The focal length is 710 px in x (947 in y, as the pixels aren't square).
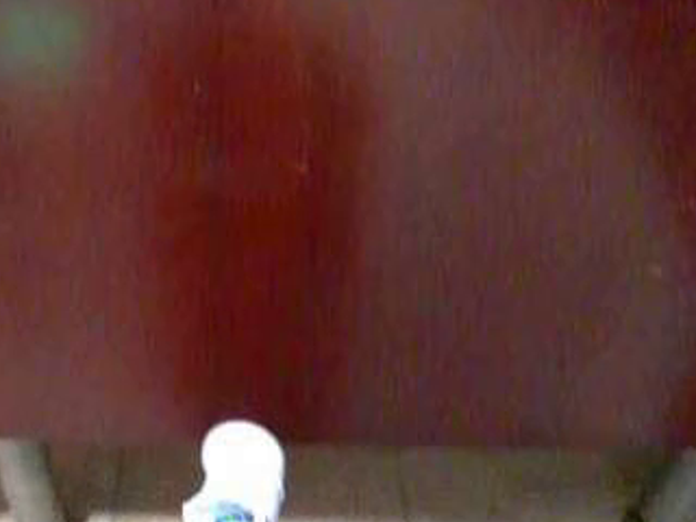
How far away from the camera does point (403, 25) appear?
375 millimetres

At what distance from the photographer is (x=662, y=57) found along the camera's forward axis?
40.4 cm

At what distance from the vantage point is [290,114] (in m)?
0.389

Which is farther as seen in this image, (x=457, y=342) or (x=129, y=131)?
(x=457, y=342)

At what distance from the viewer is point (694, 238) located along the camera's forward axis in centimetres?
46.8

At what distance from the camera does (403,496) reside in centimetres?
76.5

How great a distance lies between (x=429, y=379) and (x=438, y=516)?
29.7 cm

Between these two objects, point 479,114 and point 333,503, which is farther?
point 333,503

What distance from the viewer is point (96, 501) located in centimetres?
71.1

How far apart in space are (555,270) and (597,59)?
0.106m

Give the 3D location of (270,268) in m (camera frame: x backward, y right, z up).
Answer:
(-0.441, -0.049, -0.004)

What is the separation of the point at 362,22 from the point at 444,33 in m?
0.042

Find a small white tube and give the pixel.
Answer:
(240, 475)

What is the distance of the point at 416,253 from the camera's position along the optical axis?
448 millimetres

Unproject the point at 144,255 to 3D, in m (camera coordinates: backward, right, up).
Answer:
(-0.424, -0.125, 0.003)

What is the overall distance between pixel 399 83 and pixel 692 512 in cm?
51.4

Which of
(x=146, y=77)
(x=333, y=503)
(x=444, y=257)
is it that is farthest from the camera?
(x=333, y=503)

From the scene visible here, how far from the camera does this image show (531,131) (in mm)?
415
